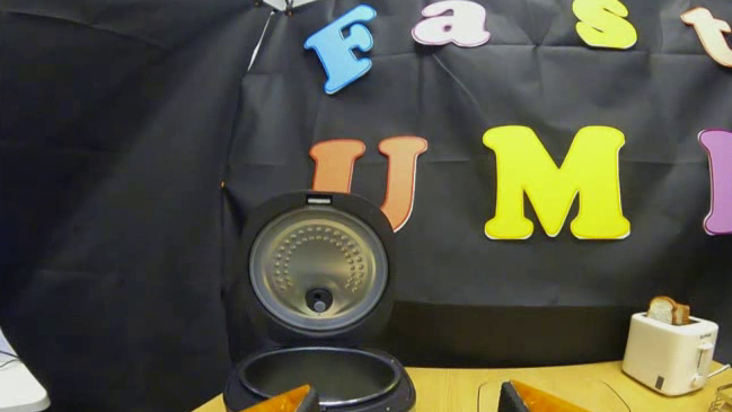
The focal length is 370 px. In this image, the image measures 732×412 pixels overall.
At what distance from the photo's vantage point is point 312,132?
96.9cm

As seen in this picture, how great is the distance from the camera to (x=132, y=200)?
0.779 metres

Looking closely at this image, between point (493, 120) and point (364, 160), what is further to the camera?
point (364, 160)

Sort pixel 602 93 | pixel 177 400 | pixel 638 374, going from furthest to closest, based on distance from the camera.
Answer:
pixel 177 400, pixel 602 93, pixel 638 374

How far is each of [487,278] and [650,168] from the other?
1.511 feet

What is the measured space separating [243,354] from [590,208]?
0.980 meters

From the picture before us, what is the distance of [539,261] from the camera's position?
0.675m

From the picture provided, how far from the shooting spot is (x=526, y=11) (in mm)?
777

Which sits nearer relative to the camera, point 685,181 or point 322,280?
point 322,280

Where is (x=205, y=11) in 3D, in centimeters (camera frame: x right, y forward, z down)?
(-54.6, 92.5, -72.8)

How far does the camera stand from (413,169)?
2.722ft

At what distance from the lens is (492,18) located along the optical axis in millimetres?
817

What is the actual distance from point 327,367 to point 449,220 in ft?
1.559

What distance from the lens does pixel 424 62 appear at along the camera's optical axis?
87.8 centimetres

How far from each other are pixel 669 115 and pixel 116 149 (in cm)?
133.5

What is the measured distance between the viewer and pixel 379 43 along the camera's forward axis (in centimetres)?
95.1

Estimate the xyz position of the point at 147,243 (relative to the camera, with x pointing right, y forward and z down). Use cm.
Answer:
(-56.8, 79.3, 9.1)

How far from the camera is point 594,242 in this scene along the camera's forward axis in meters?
0.629

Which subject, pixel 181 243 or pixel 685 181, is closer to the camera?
pixel 685 181

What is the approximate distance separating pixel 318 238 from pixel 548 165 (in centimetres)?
52.6

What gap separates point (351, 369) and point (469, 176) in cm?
54.2

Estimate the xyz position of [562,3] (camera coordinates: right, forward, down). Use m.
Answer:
(0.505, 0.730, -0.659)

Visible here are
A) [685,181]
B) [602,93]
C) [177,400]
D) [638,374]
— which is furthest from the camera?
[177,400]
